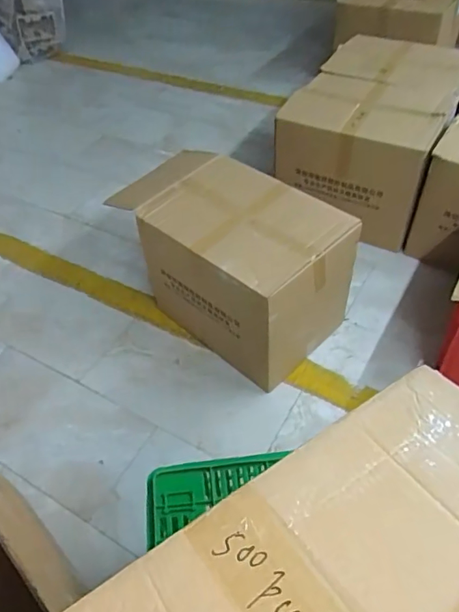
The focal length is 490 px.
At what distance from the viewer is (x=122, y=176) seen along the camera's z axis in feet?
6.864

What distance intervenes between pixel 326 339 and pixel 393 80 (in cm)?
89.7

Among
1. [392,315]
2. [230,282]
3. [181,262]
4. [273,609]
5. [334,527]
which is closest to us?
[273,609]

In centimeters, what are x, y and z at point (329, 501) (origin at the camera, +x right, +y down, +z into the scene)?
(8.2, 16.2, 40.2)

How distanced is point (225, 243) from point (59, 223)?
102.1cm

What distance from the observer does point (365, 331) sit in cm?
146.8

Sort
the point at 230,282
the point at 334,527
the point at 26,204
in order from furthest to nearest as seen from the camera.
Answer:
the point at 26,204, the point at 230,282, the point at 334,527

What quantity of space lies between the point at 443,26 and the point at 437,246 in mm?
987

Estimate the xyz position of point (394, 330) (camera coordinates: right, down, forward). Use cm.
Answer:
(47.9, 7.1, 143.2)

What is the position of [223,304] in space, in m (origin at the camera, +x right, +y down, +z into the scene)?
(-0.016, -0.003, 1.252)

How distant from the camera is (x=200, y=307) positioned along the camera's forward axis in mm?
1347

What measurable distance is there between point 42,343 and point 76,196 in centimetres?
74.1

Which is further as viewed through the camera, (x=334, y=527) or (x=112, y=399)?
(x=112, y=399)

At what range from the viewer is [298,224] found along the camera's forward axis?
1.197m

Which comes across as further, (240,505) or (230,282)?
(230,282)

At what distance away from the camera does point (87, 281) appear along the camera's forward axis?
67.50 inches

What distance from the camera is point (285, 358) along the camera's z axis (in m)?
1.306

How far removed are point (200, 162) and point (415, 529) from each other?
47.76 inches

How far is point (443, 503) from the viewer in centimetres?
39.4

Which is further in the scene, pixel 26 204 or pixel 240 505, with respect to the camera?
pixel 26 204

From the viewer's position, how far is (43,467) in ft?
4.150

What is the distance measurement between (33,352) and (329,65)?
1.378 m

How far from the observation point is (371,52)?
1737mm
